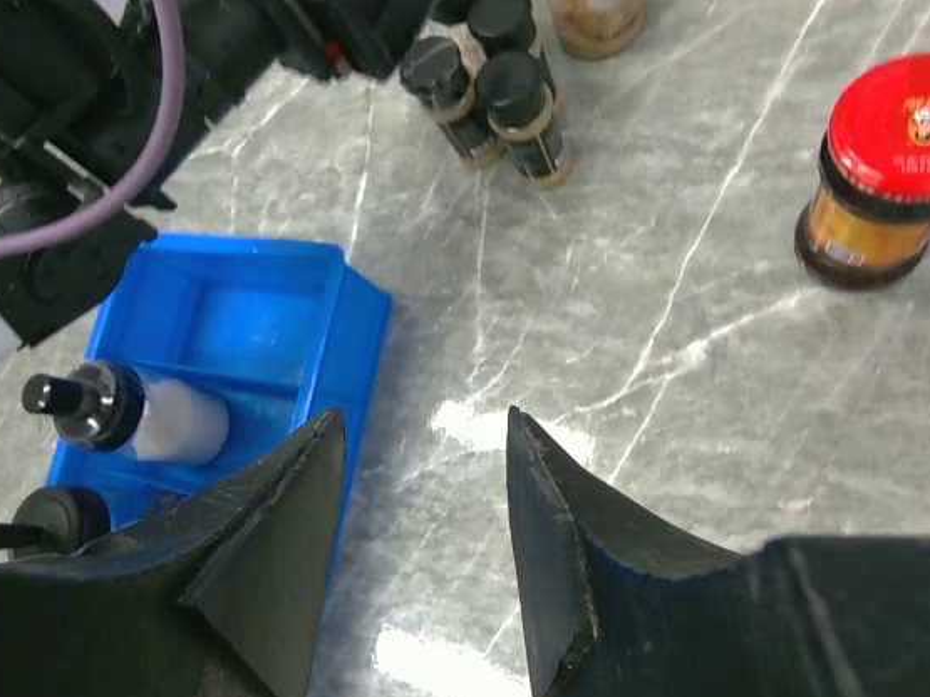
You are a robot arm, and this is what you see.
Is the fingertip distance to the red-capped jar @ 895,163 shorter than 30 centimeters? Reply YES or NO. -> YES
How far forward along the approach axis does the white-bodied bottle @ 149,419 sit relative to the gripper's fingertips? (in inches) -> 6.3 inches in the pointing direction.
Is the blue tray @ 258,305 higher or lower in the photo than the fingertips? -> In the photo, the blue tray @ 258,305 appears higher than the fingertips.
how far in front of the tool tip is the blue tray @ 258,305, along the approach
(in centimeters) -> 28.2 centimeters from the fingertips.
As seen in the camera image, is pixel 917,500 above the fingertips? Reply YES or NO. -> NO.
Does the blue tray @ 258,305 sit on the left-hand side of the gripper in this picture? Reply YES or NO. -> YES
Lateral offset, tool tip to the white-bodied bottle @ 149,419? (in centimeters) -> Roughly 19.3 centimeters to the left.
